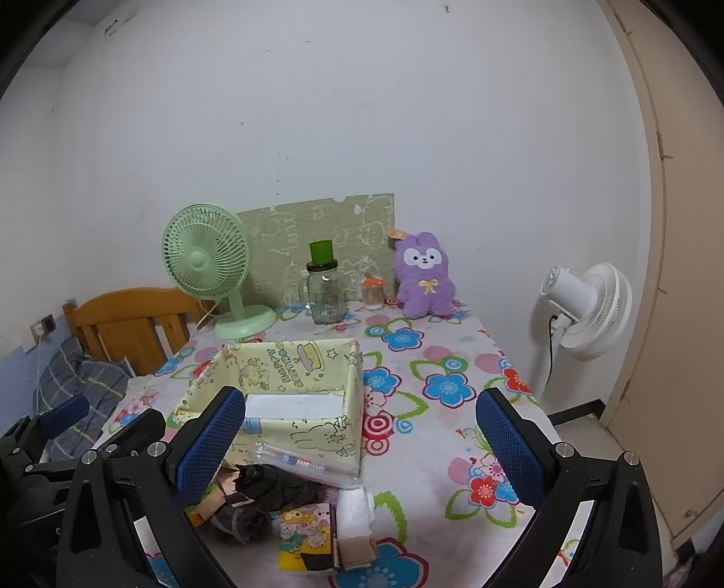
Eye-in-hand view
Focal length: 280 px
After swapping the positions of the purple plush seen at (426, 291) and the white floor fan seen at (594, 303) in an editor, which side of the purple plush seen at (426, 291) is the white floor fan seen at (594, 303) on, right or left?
left
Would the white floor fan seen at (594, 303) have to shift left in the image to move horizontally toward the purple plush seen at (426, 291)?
yes
